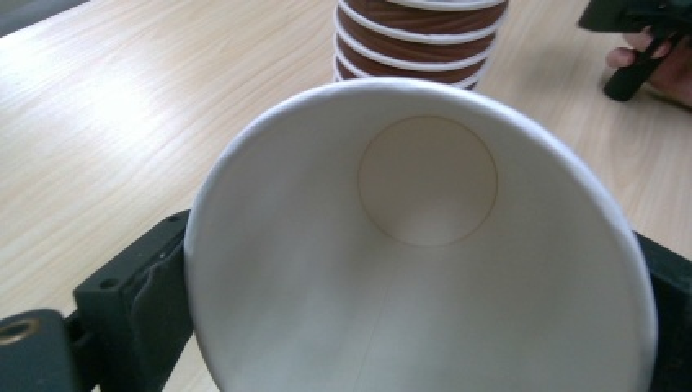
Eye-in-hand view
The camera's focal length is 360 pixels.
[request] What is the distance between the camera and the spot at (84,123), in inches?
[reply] Roughly 10.8 in.
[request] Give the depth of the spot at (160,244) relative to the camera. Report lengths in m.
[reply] It's roughly 0.064 m from the lens.
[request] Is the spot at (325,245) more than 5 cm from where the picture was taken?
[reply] Yes
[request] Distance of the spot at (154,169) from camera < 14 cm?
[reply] No
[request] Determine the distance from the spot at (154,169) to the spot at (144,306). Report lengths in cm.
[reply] Roughly 22.3 cm in a straight line.
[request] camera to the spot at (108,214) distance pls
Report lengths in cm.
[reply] That's 22.8 cm.
